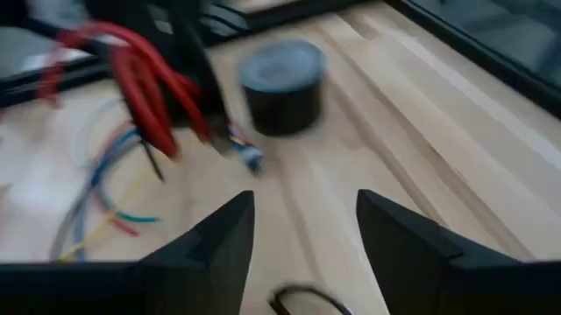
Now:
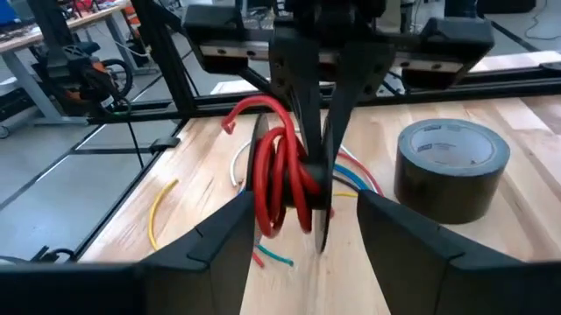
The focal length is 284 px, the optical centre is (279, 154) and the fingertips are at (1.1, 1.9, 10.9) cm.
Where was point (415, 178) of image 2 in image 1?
[262, 104]
